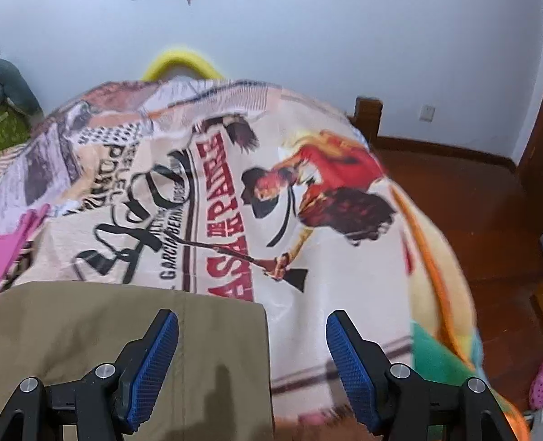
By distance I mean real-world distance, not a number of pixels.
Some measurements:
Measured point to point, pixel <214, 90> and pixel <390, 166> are 44.1 inches apart.
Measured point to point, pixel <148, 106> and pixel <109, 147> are 4.7 inches apart.
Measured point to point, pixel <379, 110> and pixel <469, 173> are 44.2 inches apart.
